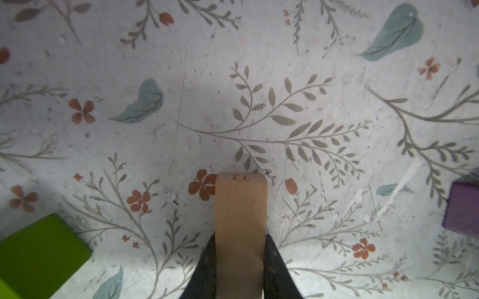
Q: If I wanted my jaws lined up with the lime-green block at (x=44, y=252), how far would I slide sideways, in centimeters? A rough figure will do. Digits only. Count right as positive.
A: -9
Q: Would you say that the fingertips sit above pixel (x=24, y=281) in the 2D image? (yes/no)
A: yes
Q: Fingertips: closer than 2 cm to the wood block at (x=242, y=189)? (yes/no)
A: no
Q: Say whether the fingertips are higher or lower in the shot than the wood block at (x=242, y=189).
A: lower
